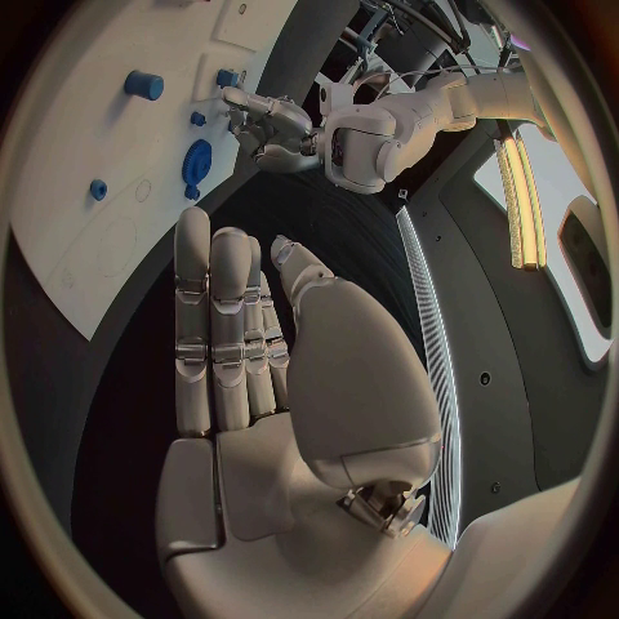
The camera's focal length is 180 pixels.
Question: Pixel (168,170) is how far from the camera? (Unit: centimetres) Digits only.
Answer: 16.0

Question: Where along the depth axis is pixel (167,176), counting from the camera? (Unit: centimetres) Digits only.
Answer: 16.2

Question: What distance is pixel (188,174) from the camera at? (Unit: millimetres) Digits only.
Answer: 195

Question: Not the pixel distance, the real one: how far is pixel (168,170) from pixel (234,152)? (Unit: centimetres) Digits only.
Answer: 19.1

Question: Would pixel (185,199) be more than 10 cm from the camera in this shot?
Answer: Yes

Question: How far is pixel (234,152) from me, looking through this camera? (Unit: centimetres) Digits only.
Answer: 30.1

